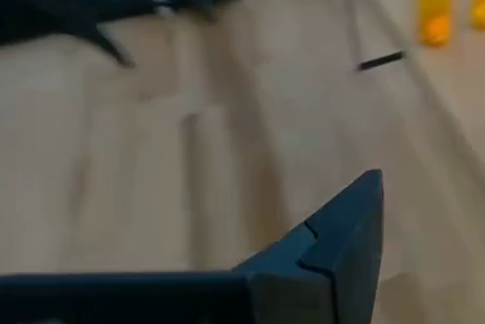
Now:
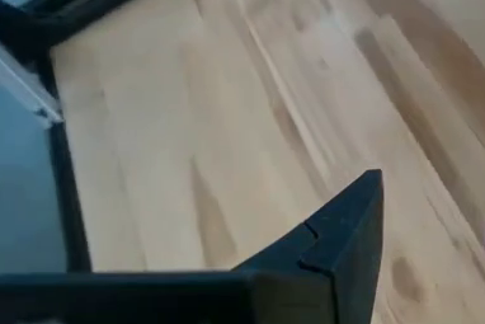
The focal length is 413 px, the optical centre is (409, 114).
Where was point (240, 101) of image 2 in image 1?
[52, 151]
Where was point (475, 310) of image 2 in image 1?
out of view
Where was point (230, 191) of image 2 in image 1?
out of view
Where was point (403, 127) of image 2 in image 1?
[182, 205]
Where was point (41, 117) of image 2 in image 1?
out of view
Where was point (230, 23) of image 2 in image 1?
[85, 83]
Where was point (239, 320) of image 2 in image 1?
on the gripper
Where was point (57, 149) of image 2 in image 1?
out of view
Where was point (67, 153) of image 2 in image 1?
out of view
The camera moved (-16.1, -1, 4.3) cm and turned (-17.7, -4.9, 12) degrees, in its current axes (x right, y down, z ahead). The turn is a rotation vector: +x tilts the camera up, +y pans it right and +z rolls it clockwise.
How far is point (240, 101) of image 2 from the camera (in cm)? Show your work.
Same point in image 1: (52, 151)
Lens distortion: too large to triangulate
Depth by eye ≈ 40.9 cm
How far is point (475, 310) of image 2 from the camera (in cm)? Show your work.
Same point in image 1: out of view, so can't triangulate
Depth by eye ≈ 30.0 cm
